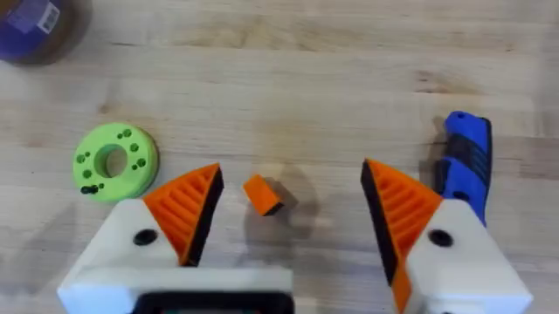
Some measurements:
closer to camera: the small orange block seen at (263, 194) or the spot at pixel (40, 204)?
1. the spot at pixel (40, 204)
2. the small orange block seen at (263, 194)
2
How far does the screwdriver seen at (467, 166) lie from the point of view of this shot?
1. 7 inches
2. 23 inches
3. 4 inches
4. 12 inches
4
is the spot at pixel (388, 290) nearer to camera compared to the spot at pixel (222, 68)
1. Yes
2. No
1
Estimate how far from the lens the spot at pixel (302, 37) is.
1. 15 inches
2. 73 inches
3. 26 inches
4. 43 inches
1
Could you tell me how far apart the screwdriver seen at (467, 166) and the spot at pixel (474, 39) really are?
1. 7 inches
2. 13 inches
1
Please tell me the depth of the spot at pixel (474, 39) as seen from the camera.
1. 42 inches
2. 70 inches
3. 25 inches
4. 15 inches
4
distance from the small orange block seen at (263, 194) to the spot at pixel (16, 162)?
1. 6 inches
2. 3 inches
3. 12 inches
4. 24 inches
3
